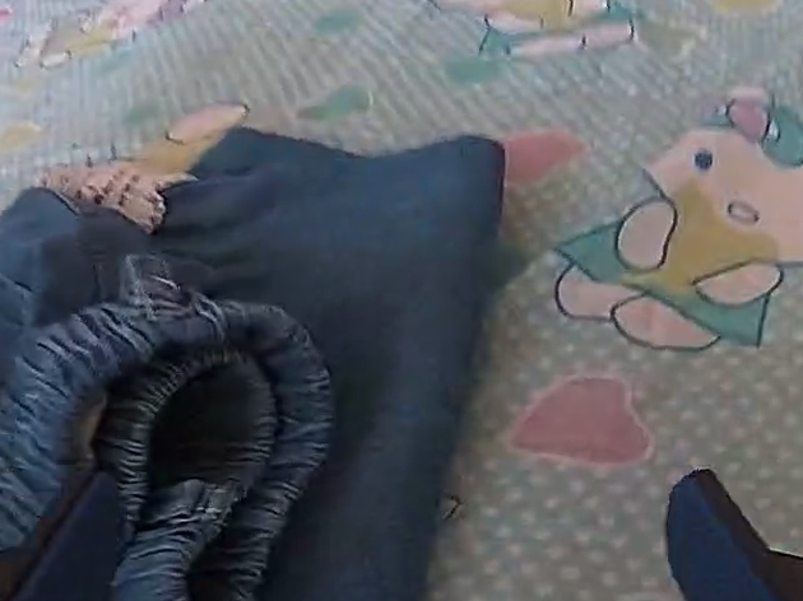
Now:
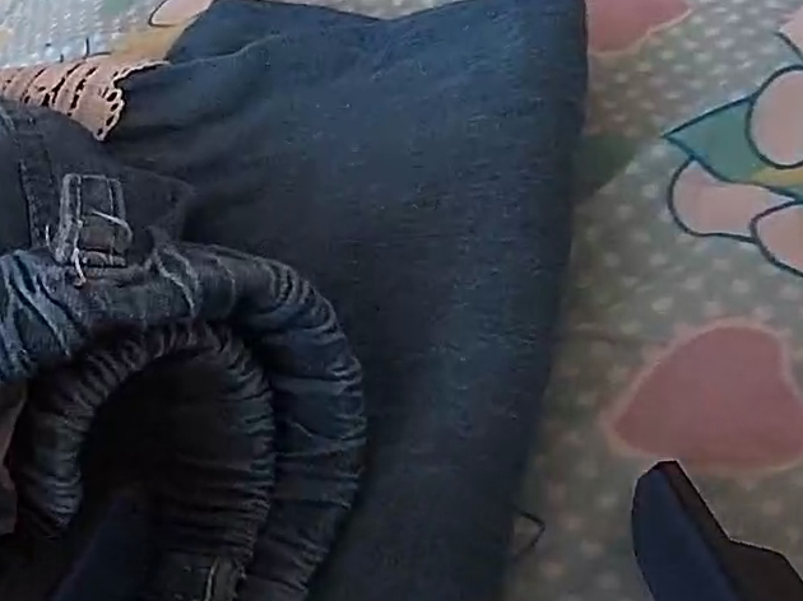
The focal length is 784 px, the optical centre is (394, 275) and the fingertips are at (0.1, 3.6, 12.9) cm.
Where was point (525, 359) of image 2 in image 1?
[450, 393]
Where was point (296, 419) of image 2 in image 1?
[287, 414]
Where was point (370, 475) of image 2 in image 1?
[333, 455]
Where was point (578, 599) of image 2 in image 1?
[483, 544]
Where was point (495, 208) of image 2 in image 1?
[431, 295]
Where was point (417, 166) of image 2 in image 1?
[378, 263]
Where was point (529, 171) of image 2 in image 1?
[457, 272]
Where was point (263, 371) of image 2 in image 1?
[268, 380]
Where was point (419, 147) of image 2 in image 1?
[380, 250]
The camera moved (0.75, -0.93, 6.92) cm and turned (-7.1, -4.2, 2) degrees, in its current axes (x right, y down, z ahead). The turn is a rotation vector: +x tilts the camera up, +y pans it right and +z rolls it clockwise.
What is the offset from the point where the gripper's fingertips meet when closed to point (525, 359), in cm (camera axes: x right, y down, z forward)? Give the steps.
Match in image 1: (450, 393)
Lens distortion: small
Corrected for the turn = (450, 393) rotated by (7.1, 4.2, -2) degrees = (510, 292)
Disparity in y = 292 − 359 = -67 px
Pixels from centre = 292 − 275 = 17 px
Depth = (focal length × move down − pixels from centre × move ahead) ÷ disparity = (784 × (-0.93) − 17 × 6.92) ÷ (-67) = (-729.12 − 117.64) ÷ (-67) = -846.76 ÷ (-67) = 12.6 cm
Right of the camera = (x − centre x) × depth ÷ focal length = (525 − 394) × 12.6 ÷ 784 = 2.1 cm
Down from the camera = (y − centre y) × depth ÷ focal length = (359 − 275) × 12.6 ÷ 784 = 1.3 cm
From the fingertips = (right, down, depth) − fingertips = (2.1, 1.3, 12.6) − (0.1, 3.6, 12.9) = (2.0, -2.3, -0.3) cm
Would the fingertips close on that exact spot? no
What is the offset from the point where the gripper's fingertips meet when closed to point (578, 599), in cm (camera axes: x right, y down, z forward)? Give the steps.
Match in image 1: (483, 544)
Lens distortion: noticeable, but triangulation still works here
Corrected for the turn = (483, 544) rotated by (7.1, 4.2, -2) degrees = (545, 438)
Disparity in y = 438 − 599 = -161 px
Pixels from centre = 438 − 275 = 163 px
Depth = (focal length × move down − pixels from centre × move ahead) ÷ disparity = (784 × (-0.93) − 163 × 6.92) ÷ (-161) = (-729.12 − 1127.96) ÷ (-161) = -1857.08 ÷ (-161) = 11.5 cm
Right of the camera ≈ 2.9 cm
Down from the camera ≈ 5.2 cm
From the fingertips = (right, down, depth) − fingertips = (2.9, 5.2, 11.5) − (0.1, 3.6, 12.9) = (2.8, 1.6, -1.4) cm
Would the fingertips close on that exact spot? maybe
